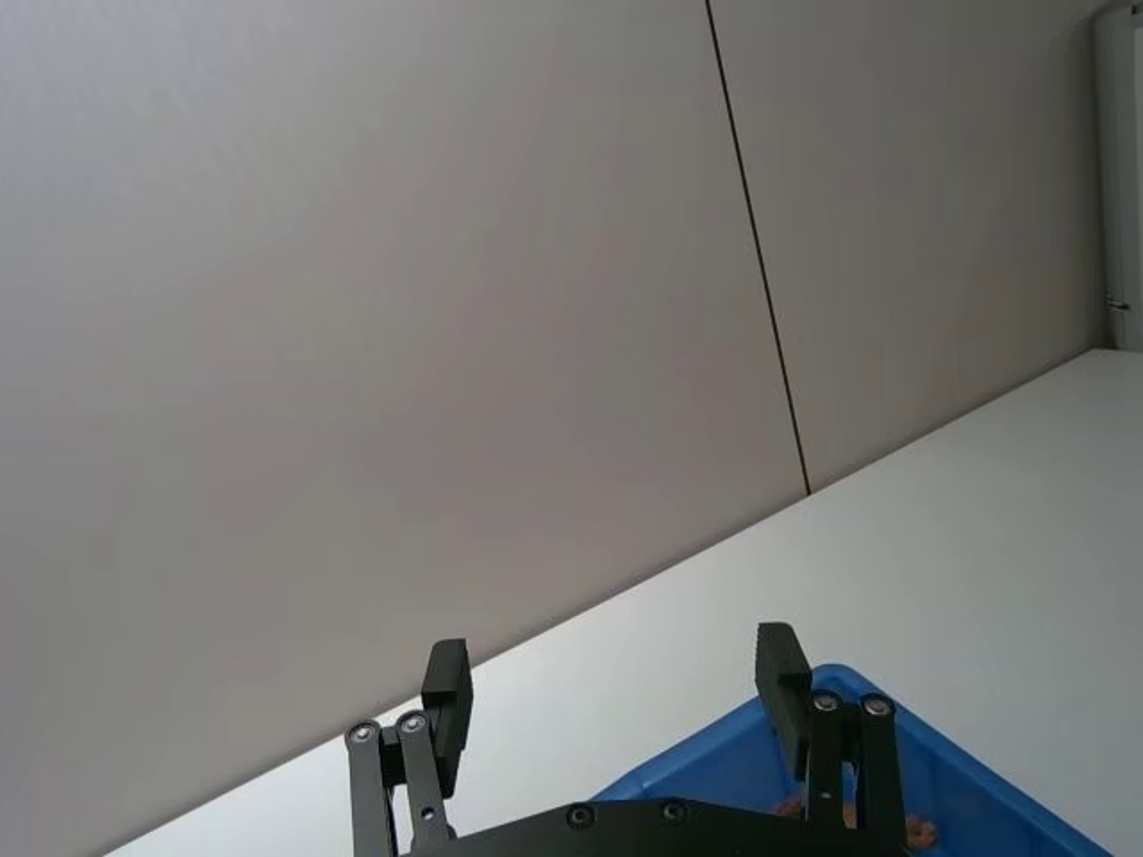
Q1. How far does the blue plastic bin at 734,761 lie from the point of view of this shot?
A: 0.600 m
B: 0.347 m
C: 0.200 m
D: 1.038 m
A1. B

